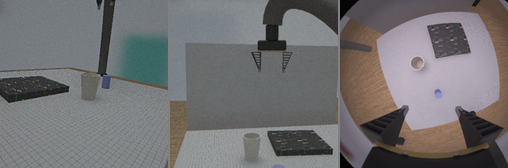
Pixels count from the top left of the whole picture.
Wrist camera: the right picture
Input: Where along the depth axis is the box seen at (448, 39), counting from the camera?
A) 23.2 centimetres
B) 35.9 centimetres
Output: B) 35.9 centimetres
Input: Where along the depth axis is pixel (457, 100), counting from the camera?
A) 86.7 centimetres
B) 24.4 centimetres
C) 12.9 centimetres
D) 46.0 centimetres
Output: D) 46.0 centimetres
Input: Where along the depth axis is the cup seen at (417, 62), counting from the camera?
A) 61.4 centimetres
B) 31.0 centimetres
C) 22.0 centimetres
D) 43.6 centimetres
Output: D) 43.6 centimetres
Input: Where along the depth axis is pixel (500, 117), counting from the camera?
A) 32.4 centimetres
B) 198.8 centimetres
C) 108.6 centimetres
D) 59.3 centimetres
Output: C) 108.6 centimetres
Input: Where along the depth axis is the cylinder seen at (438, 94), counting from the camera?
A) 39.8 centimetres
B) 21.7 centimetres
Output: A) 39.8 centimetres
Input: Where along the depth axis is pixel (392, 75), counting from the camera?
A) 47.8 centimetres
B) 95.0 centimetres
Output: A) 47.8 centimetres
